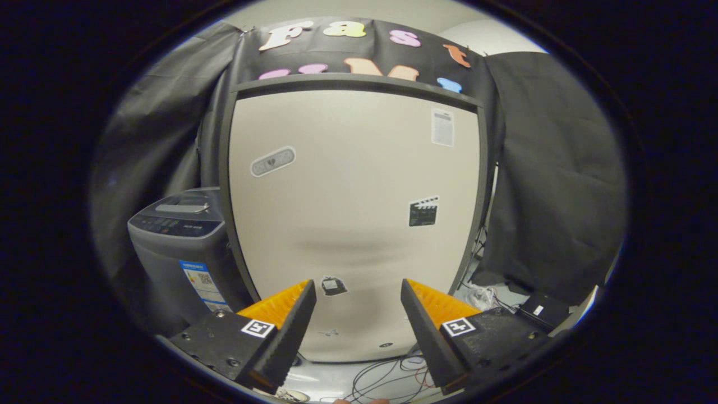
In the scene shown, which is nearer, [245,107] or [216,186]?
[245,107]

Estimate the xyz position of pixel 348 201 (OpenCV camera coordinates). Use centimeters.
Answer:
(-1.9, -1.2, 22.7)

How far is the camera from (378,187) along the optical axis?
0.226 m

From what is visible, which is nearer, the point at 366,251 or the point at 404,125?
the point at 404,125

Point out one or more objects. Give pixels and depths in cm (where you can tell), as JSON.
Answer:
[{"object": "clapperboard sticker", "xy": [423, 211], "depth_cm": 24.3}, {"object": "pale floor", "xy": [331, 381]}, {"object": "blue-and-white label", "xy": [201, 283]}, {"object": "washing machine", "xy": [179, 247]}, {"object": "black cloth wall", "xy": [561, 185]}, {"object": "white printed sheet", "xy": [442, 127], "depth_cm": 21.3}]

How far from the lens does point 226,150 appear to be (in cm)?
17.4

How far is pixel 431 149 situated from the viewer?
222 millimetres

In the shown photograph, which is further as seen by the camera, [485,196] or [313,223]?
[485,196]

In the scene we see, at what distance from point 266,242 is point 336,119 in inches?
7.99

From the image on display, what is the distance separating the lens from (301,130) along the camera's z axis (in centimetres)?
19.1

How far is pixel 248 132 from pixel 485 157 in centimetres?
34.5

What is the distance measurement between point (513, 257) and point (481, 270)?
27.3 centimetres

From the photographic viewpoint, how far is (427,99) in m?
0.195

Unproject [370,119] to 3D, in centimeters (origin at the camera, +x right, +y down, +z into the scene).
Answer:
(0.9, -12.5, 19.9)

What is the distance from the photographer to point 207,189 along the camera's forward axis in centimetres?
43.8

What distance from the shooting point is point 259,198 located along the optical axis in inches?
8.09

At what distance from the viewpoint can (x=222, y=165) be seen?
17.7 centimetres

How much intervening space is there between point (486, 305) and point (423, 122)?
117.4cm
